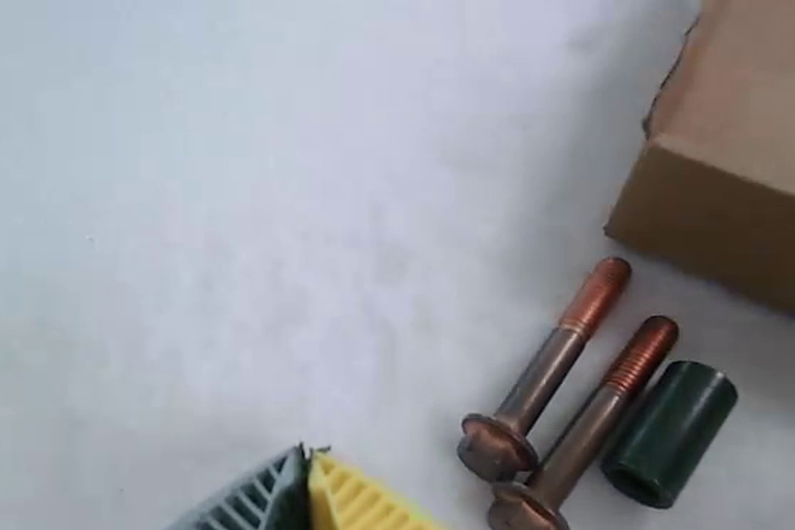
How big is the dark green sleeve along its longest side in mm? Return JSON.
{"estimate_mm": 37}
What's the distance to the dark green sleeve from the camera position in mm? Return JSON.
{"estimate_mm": 148}
